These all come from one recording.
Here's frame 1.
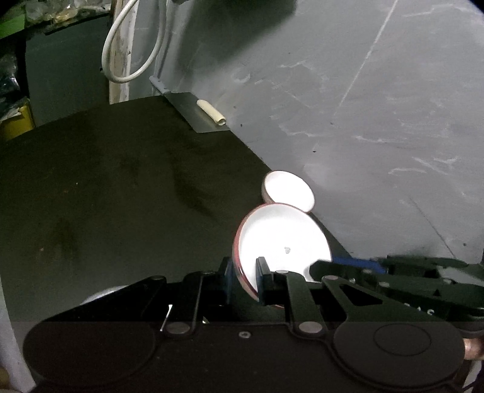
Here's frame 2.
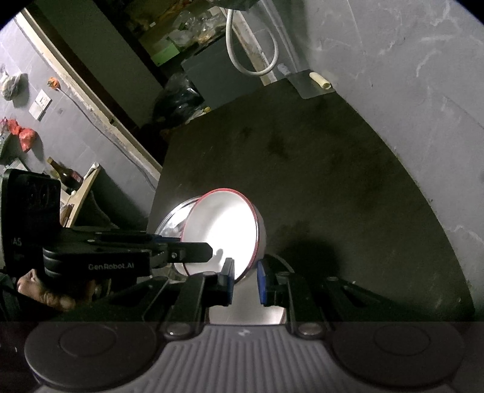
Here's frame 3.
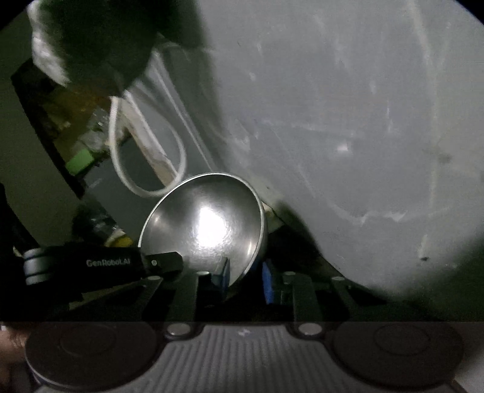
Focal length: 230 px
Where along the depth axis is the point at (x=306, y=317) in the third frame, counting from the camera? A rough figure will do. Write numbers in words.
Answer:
Sixty-three millimetres.
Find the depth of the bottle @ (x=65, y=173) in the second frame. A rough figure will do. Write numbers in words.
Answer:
Nine hundred sixty-five millimetres.
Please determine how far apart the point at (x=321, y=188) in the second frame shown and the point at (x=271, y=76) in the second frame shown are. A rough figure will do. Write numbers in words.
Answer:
Seven hundred twelve millimetres.
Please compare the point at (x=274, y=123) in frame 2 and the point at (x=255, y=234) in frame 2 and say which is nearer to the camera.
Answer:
The point at (x=255, y=234) in frame 2.
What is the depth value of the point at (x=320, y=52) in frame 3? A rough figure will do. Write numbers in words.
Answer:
Seventy millimetres.
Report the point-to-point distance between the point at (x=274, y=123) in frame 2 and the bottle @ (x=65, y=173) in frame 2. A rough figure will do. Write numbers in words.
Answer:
One thousand two hundred seven millimetres.
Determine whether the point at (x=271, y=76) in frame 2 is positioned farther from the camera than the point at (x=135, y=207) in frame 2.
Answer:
No.
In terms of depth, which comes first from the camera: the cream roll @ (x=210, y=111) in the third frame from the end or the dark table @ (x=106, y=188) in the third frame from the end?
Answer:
The dark table.
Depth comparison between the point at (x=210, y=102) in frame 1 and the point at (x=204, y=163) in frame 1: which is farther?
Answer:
The point at (x=210, y=102) in frame 1.
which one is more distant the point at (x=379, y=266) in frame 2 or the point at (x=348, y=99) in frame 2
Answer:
The point at (x=348, y=99) in frame 2.
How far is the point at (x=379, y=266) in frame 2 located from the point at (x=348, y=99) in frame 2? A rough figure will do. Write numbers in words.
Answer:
Three hundred thirty-seven millimetres.
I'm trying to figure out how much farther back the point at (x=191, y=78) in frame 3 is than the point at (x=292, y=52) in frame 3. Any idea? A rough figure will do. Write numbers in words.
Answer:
One hundred sixty-eight millimetres.
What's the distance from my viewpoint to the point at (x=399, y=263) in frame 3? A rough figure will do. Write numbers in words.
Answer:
One hundred two millimetres.
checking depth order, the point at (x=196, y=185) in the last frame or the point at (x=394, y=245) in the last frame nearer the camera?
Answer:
The point at (x=394, y=245) in the last frame.
